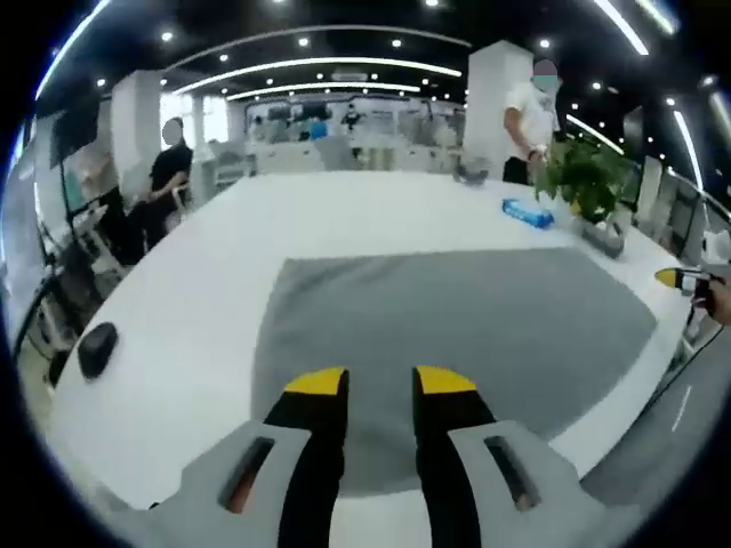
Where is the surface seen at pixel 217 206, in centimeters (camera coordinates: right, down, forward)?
(-49.8, -19.1, 63.6)

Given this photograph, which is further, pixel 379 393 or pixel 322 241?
pixel 322 241

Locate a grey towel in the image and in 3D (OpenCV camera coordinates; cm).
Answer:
[457,332], at (9.5, 7.7, 26.2)

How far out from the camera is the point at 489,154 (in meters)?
3.075

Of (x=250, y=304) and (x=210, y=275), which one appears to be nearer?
(x=250, y=304)

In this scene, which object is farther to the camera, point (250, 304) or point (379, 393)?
point (250, 304)

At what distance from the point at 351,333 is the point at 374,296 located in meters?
0.071

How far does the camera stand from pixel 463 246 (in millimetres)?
451

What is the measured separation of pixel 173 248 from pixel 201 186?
2.578m

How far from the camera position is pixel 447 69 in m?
3.625

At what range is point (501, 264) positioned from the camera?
0.400 meters

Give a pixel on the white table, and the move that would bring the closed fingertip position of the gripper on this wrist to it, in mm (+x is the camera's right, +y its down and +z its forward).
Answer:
(227, 240), offset (-299, -104, 308)

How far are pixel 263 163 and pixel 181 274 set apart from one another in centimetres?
247.0

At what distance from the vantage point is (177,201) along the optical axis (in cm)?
134.2

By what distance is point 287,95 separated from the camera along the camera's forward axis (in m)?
4.109

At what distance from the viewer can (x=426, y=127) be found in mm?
3135

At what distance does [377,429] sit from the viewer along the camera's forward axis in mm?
165

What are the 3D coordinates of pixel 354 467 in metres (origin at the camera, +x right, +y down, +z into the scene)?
(-0.015, 0.151, 0.135)
